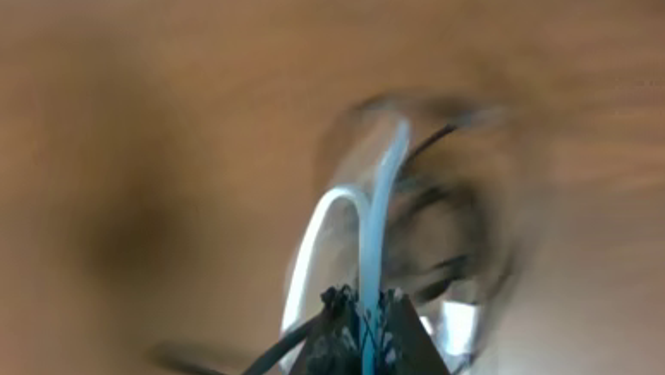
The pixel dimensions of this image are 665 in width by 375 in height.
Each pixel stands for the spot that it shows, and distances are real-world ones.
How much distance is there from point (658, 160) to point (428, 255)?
167 mm

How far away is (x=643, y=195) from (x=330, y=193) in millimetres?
221

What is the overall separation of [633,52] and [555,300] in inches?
6.91

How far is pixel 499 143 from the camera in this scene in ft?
1.291

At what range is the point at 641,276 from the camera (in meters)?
0.357

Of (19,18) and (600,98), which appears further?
(19,18)

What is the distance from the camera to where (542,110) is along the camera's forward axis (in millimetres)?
383

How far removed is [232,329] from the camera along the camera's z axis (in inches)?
18.35

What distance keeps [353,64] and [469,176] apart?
0.128m

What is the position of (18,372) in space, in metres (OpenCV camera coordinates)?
(-0.295, 0.172, 0.548)

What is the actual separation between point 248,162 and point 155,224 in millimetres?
105

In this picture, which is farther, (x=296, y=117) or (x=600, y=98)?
(x=296, y=117)

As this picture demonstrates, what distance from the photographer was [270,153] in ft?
1.511

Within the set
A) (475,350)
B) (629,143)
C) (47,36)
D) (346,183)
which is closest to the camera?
(629,143)

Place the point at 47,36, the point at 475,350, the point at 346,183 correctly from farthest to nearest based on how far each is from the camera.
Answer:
1. the point at 47,36
2. the point at 346,183
3. the point at 475,350

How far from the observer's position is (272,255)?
1.496ft

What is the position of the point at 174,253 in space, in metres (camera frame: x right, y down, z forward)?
(-0.135, 0.056, 0.490)

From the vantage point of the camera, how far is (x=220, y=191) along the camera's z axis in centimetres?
47.6

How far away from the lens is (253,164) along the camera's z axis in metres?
0.466

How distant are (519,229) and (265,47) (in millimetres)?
252

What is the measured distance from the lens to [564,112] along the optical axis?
14.87 inches

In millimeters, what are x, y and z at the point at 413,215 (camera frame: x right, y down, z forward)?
(60, 20, 414)

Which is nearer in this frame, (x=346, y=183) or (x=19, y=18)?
(x=346, y=183)
